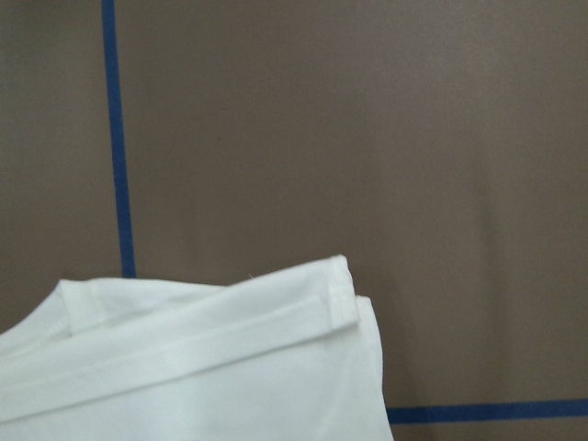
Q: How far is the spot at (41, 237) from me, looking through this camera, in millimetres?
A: about 303 millimetres
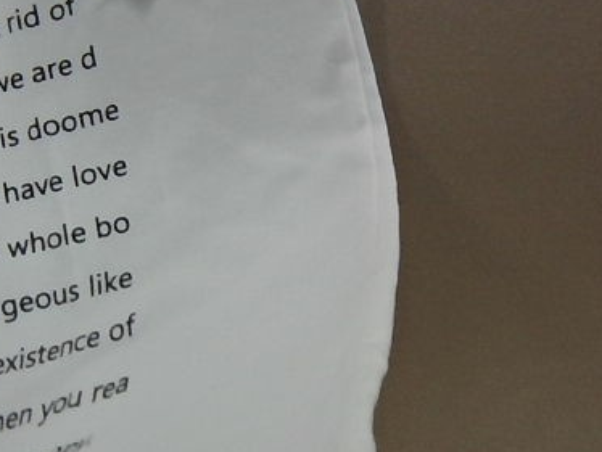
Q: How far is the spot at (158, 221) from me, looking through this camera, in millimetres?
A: about 281 millimetres
